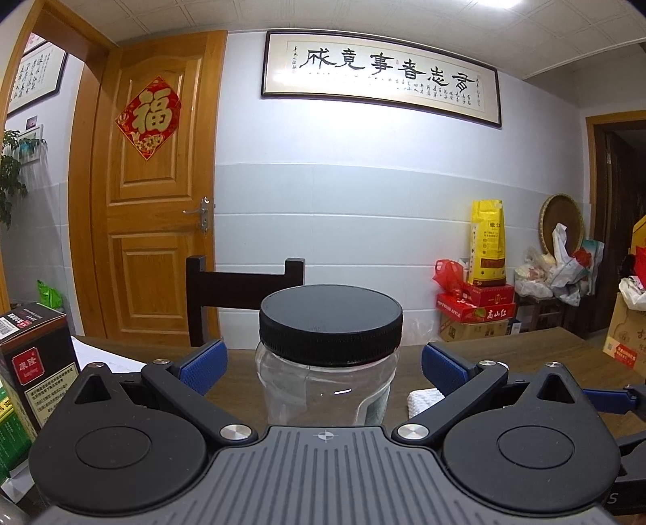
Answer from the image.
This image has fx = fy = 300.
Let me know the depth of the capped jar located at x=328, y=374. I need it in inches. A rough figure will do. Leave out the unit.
6
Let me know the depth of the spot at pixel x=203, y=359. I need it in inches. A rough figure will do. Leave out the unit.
5
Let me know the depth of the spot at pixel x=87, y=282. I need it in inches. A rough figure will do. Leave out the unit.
59
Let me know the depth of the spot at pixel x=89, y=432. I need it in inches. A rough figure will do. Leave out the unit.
2
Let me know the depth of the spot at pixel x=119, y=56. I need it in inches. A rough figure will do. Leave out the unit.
46
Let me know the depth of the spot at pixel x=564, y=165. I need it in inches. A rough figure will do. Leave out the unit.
70
